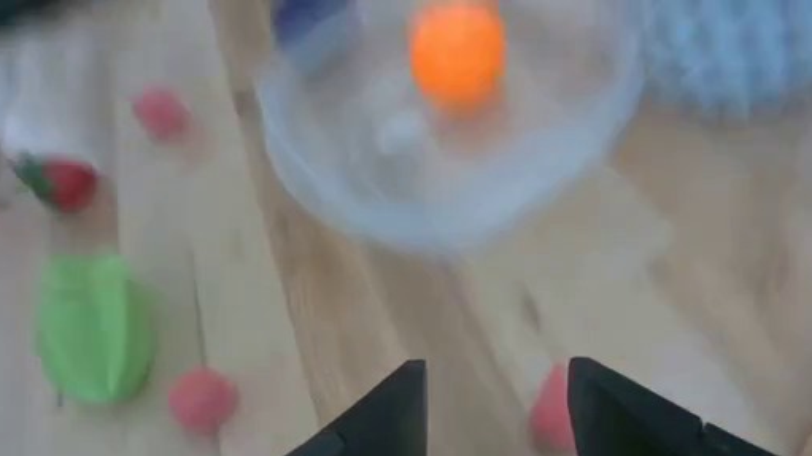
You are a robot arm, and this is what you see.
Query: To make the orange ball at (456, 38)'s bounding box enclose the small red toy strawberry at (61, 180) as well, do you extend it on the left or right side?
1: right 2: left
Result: 2
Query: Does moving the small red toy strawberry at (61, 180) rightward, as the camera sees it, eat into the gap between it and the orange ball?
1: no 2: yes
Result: 2
